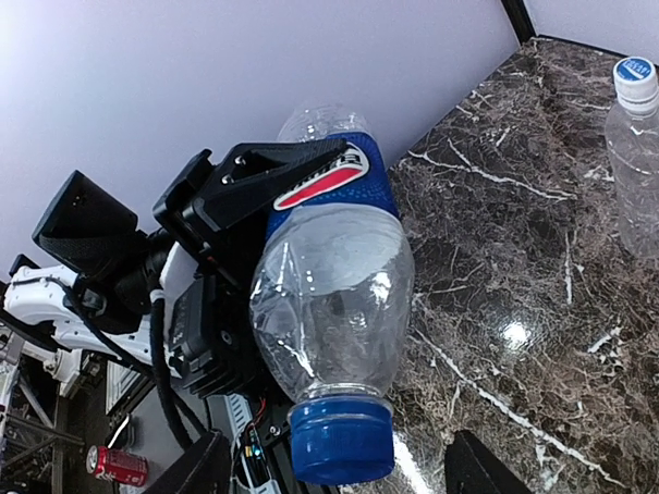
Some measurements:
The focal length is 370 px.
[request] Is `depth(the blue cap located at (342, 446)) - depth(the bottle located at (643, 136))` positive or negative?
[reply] negative
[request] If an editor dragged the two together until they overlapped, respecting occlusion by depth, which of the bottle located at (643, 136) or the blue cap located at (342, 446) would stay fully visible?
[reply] the blue cap
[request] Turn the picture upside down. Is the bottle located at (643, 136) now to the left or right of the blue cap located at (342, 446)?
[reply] left
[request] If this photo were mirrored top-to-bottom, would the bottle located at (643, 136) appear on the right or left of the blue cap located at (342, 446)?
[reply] right
